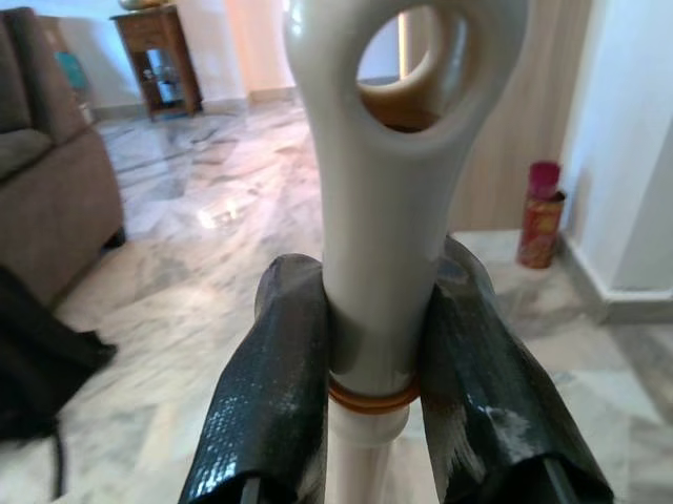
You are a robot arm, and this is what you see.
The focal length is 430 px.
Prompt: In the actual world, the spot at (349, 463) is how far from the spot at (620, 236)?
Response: 1.104 metres.

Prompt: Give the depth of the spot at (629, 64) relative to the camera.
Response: 0.946 metres.

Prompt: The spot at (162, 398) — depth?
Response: 1.079 metres.

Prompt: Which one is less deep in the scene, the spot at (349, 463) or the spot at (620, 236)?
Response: The spot at (349, 463).

